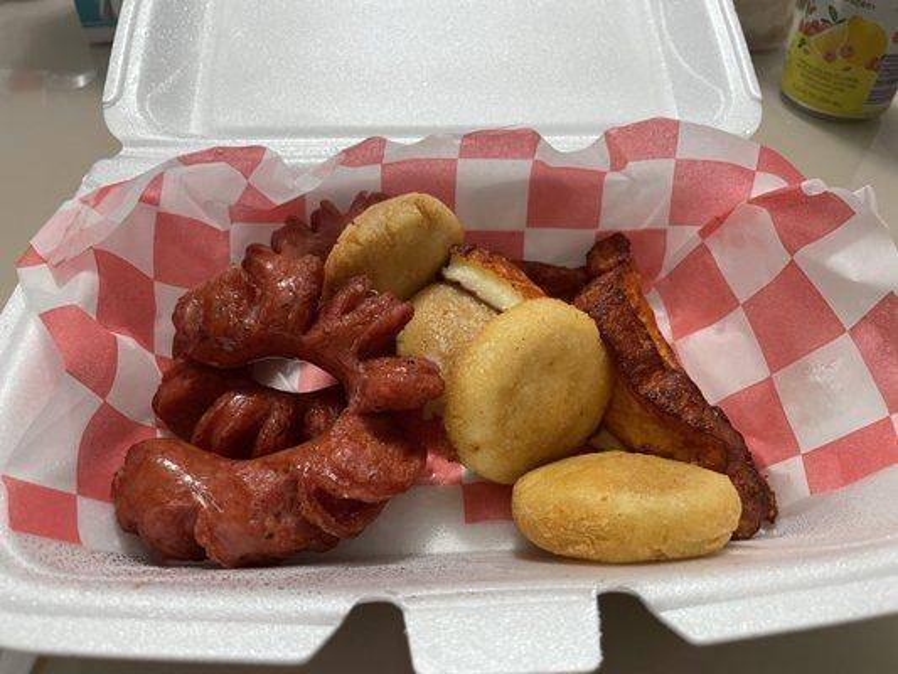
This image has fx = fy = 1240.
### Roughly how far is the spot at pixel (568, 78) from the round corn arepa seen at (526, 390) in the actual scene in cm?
19.5cm

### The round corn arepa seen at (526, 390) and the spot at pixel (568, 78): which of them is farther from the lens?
the spot at pixel (568, 78)

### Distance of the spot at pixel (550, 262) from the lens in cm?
45.2cm

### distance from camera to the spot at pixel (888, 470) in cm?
37.3cm

